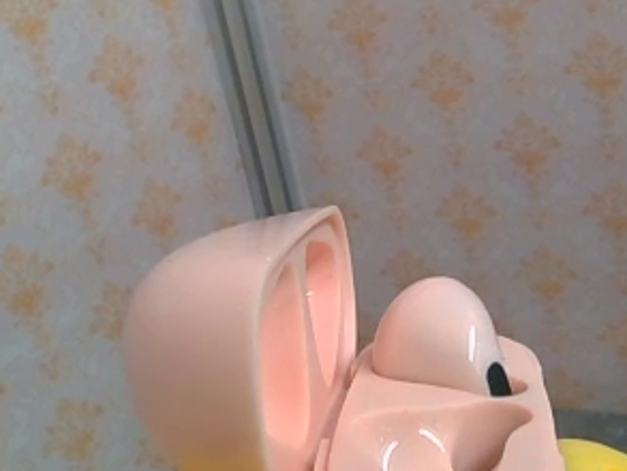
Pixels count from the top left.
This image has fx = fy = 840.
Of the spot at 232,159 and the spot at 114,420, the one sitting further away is the spot at 232,159.
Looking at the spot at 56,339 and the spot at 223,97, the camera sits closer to the spot at 56,339.
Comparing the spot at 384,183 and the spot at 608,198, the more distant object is the spot at 384,183.
